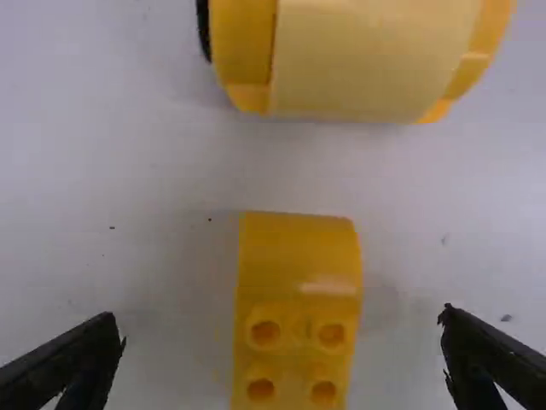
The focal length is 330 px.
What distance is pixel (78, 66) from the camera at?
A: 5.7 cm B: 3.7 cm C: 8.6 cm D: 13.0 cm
C
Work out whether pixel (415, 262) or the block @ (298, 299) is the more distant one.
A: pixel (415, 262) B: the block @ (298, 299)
A
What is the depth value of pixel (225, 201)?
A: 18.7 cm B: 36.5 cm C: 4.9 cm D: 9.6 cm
D
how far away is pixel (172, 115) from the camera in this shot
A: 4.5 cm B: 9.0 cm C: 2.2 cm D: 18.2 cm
B
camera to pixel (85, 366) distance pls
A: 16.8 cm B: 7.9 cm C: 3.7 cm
B
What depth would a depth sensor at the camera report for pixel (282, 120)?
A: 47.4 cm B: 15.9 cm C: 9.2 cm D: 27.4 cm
C
